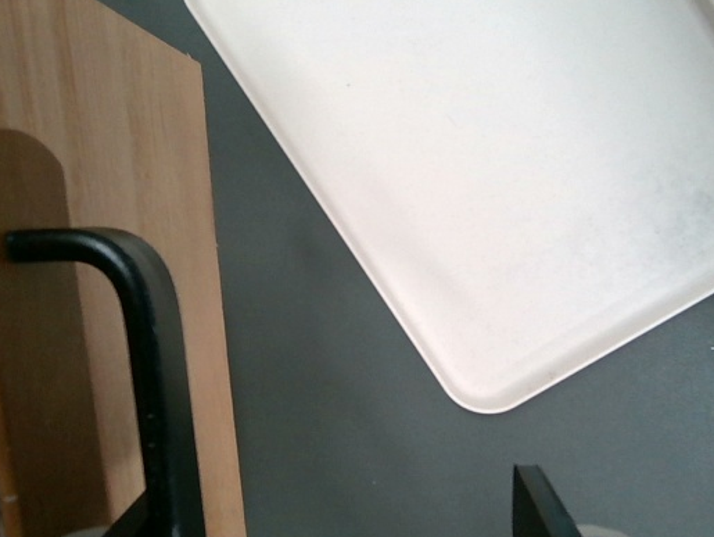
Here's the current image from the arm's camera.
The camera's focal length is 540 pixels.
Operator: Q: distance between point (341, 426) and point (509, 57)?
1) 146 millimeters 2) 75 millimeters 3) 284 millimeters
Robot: 3) 284 millimeters
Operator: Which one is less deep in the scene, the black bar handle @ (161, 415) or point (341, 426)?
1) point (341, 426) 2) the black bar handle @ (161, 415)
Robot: 2) the black bar handle @ (161, 415)
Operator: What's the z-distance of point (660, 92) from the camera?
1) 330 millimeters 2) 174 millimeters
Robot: 1) 330 millimeters
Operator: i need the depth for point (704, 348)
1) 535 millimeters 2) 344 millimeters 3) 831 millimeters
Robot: 2) 344 millimeters
